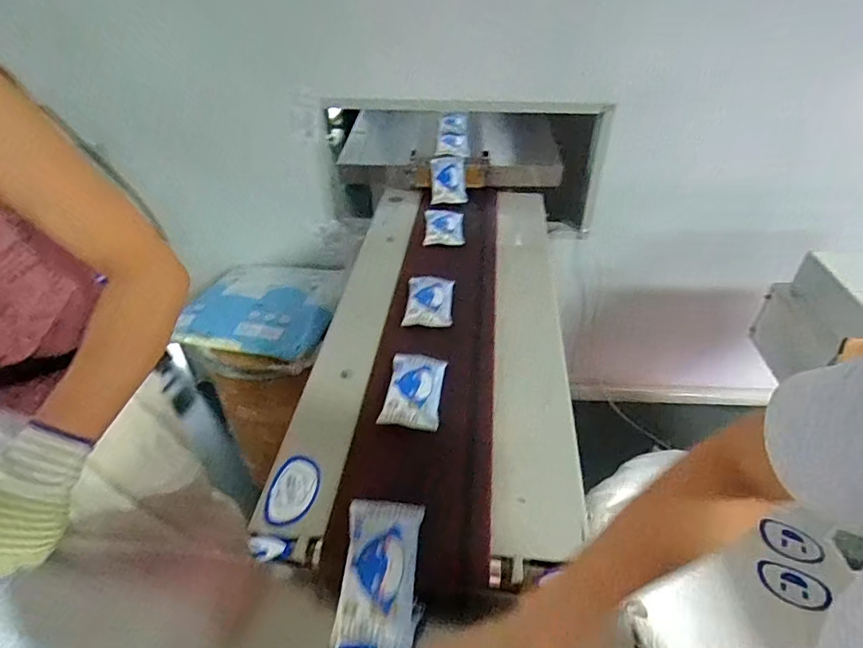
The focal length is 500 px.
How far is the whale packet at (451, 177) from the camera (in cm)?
130.6
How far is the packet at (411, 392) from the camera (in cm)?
77.7
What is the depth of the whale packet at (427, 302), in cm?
94.7
